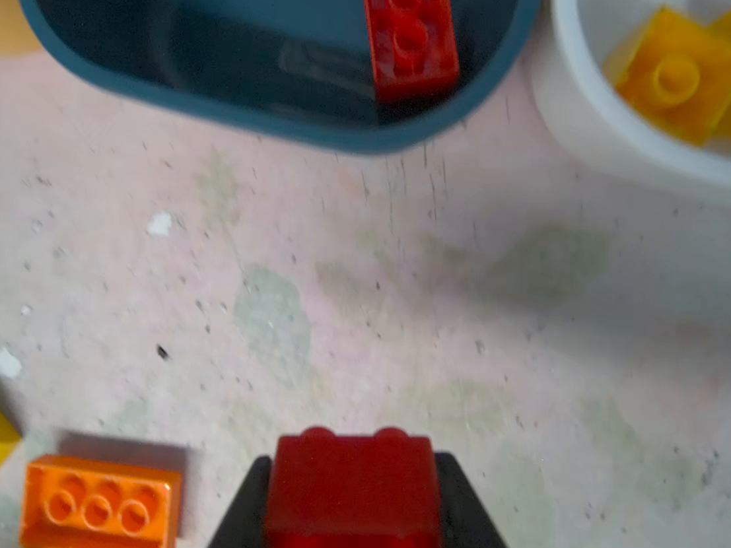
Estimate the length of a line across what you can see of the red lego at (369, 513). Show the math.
True span: about 2.7 cm
Endpoints: (265, 513), (440, 513)
Apparent span = 440 - 265 = 175 px
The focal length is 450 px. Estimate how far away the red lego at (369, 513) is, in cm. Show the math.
Depth = focal length * true span / apparent span = 450 * 2.7 / 175 = 6.9 cm
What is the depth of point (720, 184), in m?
0.12
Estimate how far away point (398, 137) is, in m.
0.12
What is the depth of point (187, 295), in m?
0.20
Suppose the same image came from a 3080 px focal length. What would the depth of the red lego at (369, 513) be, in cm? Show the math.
Depth = focal length * true span / apparent span = 3080 * 2.7 / 175 = 47.5 cm
